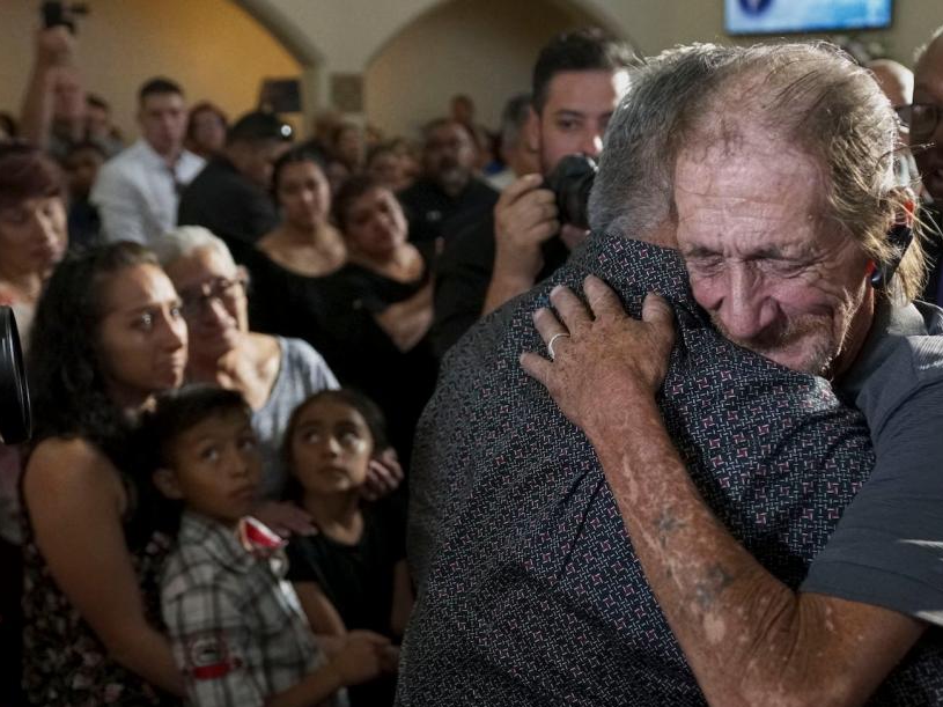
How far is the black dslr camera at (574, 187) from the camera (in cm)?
206.2
